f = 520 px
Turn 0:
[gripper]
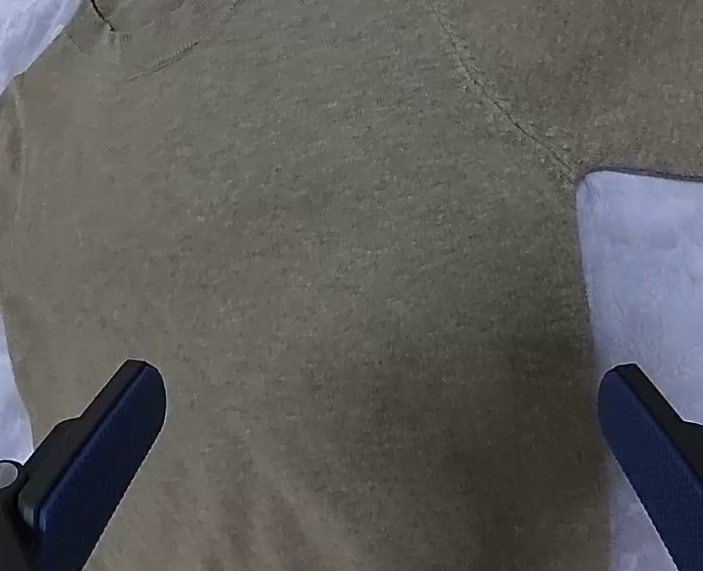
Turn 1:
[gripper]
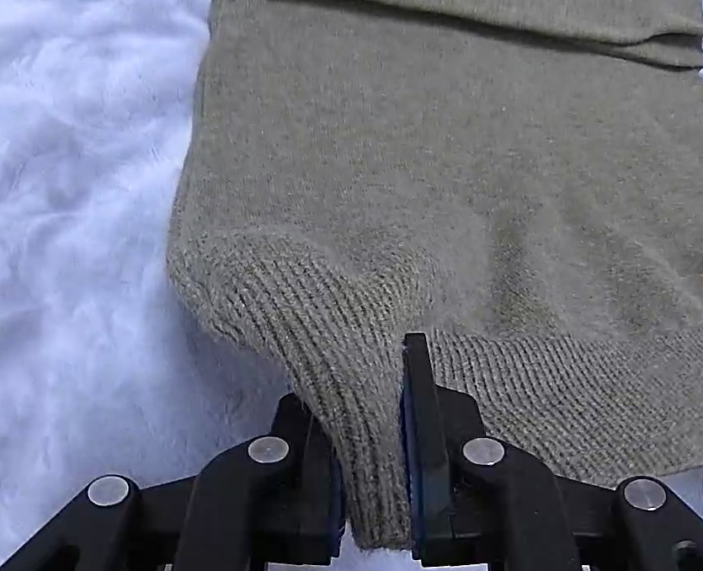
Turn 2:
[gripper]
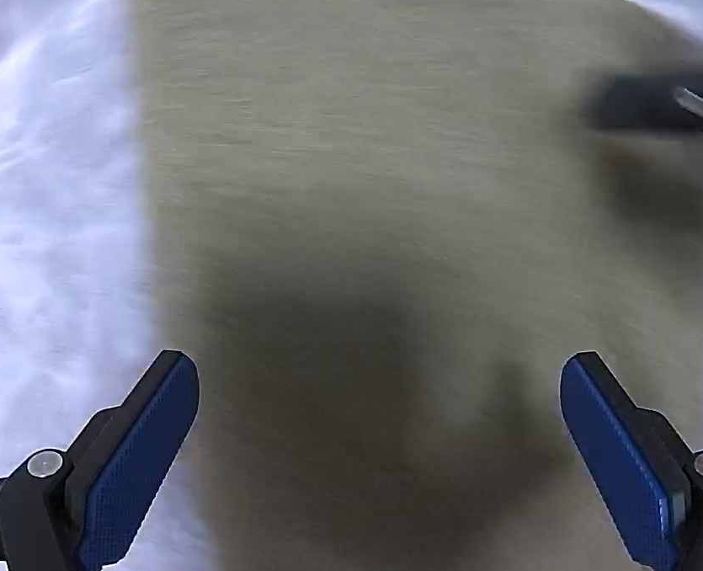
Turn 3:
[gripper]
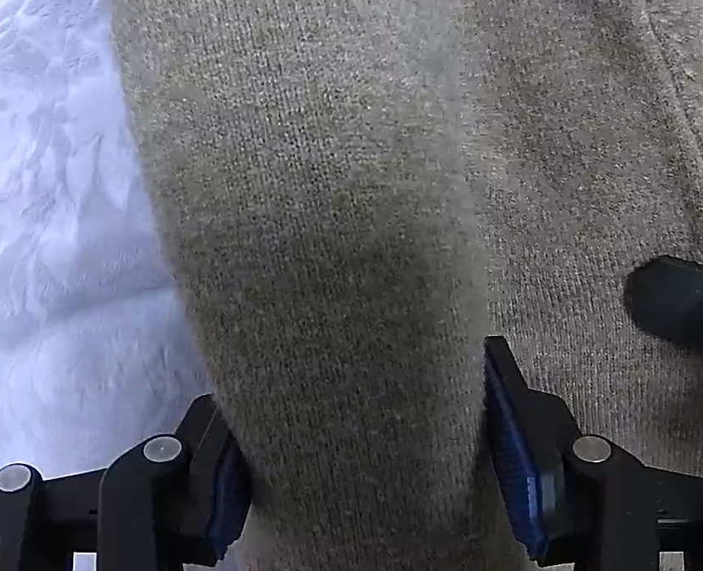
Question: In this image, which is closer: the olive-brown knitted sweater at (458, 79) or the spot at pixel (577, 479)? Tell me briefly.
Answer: It looks like the spot at pixel (577, 479) is nearer.

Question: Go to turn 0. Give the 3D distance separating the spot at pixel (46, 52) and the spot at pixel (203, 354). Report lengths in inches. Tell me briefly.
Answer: My estimate is 11 inches.

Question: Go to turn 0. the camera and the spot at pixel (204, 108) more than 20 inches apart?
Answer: no

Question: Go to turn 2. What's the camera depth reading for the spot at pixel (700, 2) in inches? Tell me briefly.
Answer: The spot at pixel (700, 2) sits about 7 inches away.

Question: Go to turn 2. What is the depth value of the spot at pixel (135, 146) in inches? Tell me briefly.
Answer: Roughly 7 inches.

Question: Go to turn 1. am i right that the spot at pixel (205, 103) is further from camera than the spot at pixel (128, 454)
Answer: yes

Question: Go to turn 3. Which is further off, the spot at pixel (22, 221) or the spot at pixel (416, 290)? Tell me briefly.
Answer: The spot at pixel (22, 221), I'd say.

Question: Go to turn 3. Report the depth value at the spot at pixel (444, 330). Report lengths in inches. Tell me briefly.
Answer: Depth: 4 inches.

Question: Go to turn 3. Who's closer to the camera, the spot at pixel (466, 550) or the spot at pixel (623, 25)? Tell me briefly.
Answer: Pretty sure it's the spot at pixel (466, 550).

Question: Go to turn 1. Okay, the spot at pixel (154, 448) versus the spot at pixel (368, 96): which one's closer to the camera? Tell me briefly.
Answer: The spot at pixel (154, 448) is closest.

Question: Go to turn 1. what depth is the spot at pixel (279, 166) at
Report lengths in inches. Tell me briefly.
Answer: I'd say 10 inches.

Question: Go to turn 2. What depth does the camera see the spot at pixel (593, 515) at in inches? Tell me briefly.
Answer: Somewhere near 7 inches.

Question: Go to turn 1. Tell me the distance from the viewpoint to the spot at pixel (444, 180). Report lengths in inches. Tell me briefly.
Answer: I'd estimate 11 inches.

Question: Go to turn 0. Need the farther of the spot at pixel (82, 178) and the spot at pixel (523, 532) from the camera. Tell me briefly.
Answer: The spot at pixel (82, 178) is deeper.

